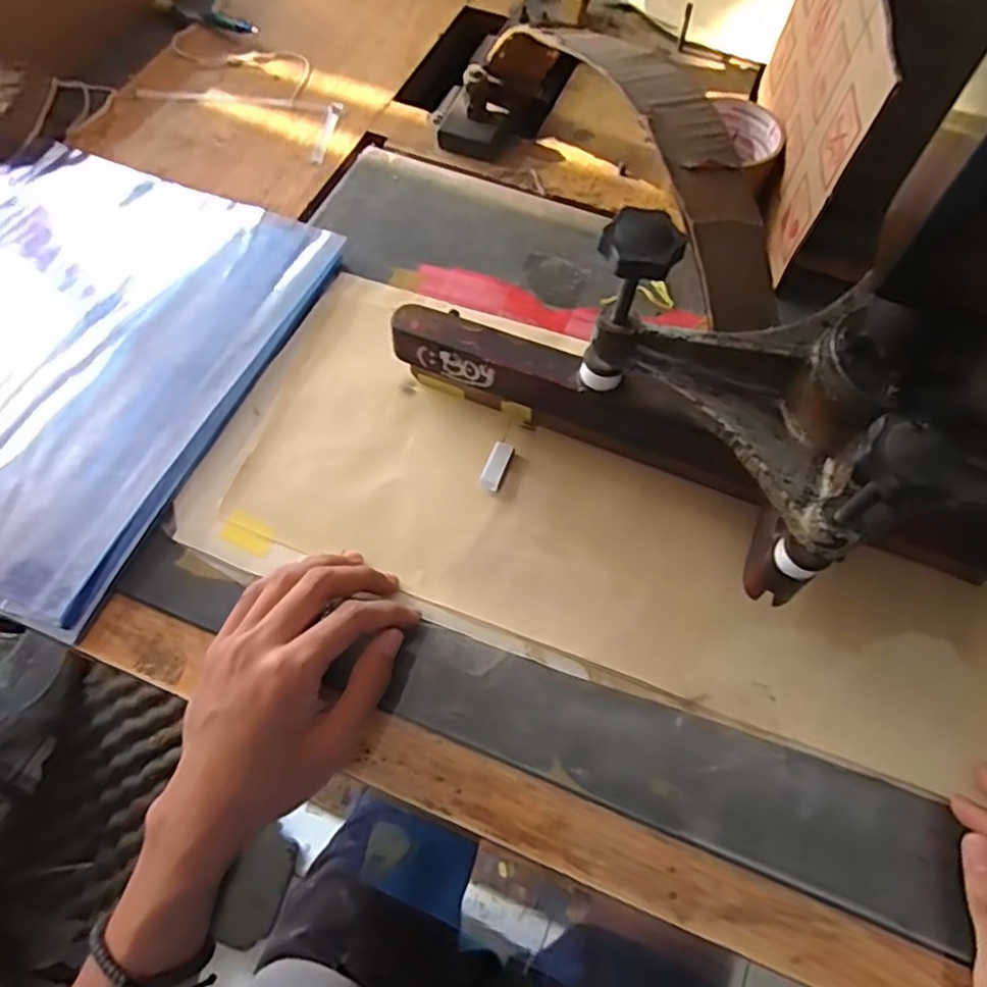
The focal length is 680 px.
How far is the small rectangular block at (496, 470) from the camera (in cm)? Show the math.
Edges: (507, 443), (486, 491)
True span ≈ 3.2 cm
Span in pixels = √((507 - 486)² + (491 - 443)²) = 52 px
Distance = focal length × true span / span in pixels = 680 × 3.2 / 52 = 41.8 cm
